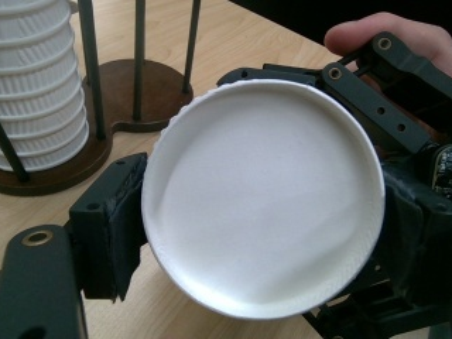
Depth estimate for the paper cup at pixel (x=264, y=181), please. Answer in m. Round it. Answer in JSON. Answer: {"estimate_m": 0.08}
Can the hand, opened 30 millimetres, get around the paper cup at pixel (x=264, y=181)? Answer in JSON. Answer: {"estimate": false}
